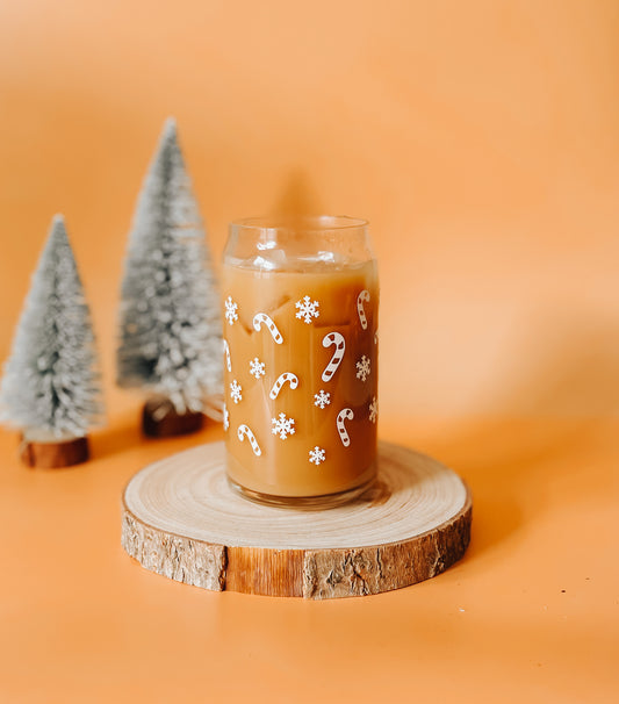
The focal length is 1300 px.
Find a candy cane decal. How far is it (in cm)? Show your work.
Position in the image: (336, 354)
Edge pixels: (329, 380), (337, 332)
Span in the image = √((337 − 329)² + (380 − 332)²) = 49 px
Actual span ≈ 2.2 cm
Depth = focal length × actual span ÷ span in the image = 1300 × 2.2 ÷ 49 = 58.4 cm
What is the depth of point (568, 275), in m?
0.831
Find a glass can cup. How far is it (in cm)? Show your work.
Position in the image: (301, 360)
Edge pixels: (299, 218), (301, 507)
Span in the image = √((301 − 299)² + (507 − 218)²) = 289 px
Actual span ≈ 13.4 cm
Depth = focal length × actual span ÷ span in the image = 1300 × 13.4 ÷ 289 = 60.3 cm
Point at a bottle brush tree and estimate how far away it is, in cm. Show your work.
Position in the image: (168, 300)
Edge pixels: (166, 121), (173, 432)
Span in the image = √((173 − 166)² + (432 − 121)²) = 311 px
Actual span ≈ 18.4 cm
Depth = focal length × actual span ÷ span in the image = 1300 × 18.4 ÷ 311 = 76.9 cm
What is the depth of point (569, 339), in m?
0.845
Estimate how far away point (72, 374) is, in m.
0.735
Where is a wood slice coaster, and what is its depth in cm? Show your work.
Position in the image: (296, 540)
Edge pixels: (122, 530), (467, 530)
Span in the image = 467 − 122 = 345 px
Actual span ≈ 15.6 cm
Depth = focal length × actual span ÷ span in the image = 1300 × 15.6 ÷ 345 = 58.8 cm
